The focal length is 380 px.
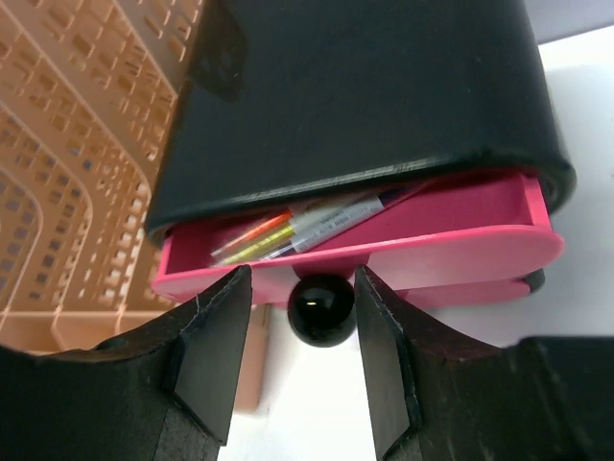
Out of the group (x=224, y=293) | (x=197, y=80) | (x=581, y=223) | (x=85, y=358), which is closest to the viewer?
(x=85, y=358)

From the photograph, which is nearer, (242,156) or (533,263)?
(533,263)

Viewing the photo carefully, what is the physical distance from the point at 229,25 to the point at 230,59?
0.103ft

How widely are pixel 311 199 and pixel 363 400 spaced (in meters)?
0.193

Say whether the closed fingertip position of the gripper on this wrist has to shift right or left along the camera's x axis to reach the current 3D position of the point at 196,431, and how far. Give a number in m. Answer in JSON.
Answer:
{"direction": "left", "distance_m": 0.021}

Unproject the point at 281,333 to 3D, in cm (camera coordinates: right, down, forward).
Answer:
(-2.9, 9.1, 32.6)

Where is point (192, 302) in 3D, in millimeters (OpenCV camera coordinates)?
(-34, 21, 106)

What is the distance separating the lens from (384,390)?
3.39 inches

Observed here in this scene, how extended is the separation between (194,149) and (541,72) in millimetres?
153

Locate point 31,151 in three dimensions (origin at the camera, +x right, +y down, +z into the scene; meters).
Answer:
(-0.334, -0.091, 0.438)

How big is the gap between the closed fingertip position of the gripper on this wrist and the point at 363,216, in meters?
0.035

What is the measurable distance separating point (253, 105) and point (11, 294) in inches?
16.27

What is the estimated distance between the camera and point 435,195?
15.0cm

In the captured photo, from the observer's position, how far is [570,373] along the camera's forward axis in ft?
0.103

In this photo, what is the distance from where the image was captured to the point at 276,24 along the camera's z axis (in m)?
0.197

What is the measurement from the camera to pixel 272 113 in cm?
16.9

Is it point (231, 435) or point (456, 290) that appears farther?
point (231, 435)

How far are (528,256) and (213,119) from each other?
0.152 m

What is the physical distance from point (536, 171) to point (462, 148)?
0.026m

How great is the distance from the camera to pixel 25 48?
0.328 meters

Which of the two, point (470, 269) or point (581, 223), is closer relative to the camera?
point (470, 269)

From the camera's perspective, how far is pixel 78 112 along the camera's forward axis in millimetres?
368

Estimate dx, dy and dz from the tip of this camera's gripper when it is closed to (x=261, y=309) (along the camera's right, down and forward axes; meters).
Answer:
(-0.041, 0.052, 0.179)

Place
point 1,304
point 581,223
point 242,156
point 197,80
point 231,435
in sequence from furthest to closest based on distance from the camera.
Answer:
point 1,304 → point 231,435 → point 581,223 → point 197,80 → point 242,156

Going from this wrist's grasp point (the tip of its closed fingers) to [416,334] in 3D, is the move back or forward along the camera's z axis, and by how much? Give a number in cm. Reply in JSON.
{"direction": "back", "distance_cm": 6.8}

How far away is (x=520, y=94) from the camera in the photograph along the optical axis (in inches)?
5.10

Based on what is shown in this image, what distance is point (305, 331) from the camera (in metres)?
0.151
